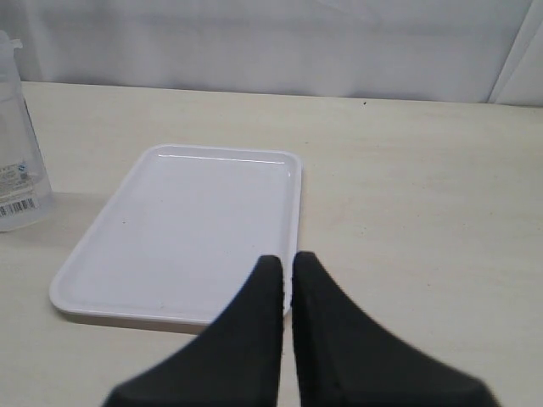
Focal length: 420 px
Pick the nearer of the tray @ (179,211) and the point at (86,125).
The tray @ (179,211) is in front.
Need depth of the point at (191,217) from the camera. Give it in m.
0.445 meters.
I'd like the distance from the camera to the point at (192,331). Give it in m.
Maybe 0.332 meters.
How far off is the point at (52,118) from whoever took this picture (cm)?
Looks like 64.1 centimeters.
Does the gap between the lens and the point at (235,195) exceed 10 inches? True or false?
True
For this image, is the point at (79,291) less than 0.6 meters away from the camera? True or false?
True
